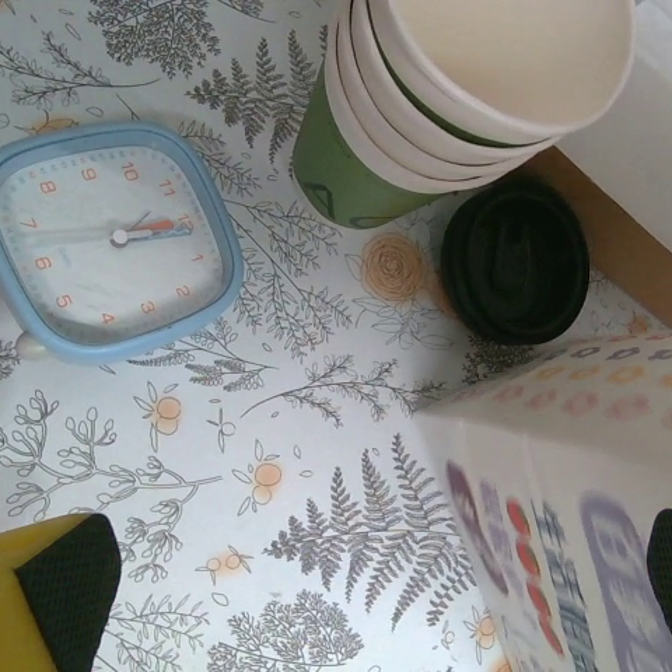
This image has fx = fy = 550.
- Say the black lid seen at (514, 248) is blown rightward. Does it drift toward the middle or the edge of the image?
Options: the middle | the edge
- the edge
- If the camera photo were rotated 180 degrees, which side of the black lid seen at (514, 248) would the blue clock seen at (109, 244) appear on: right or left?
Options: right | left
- right
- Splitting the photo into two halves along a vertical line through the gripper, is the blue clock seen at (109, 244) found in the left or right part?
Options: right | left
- left
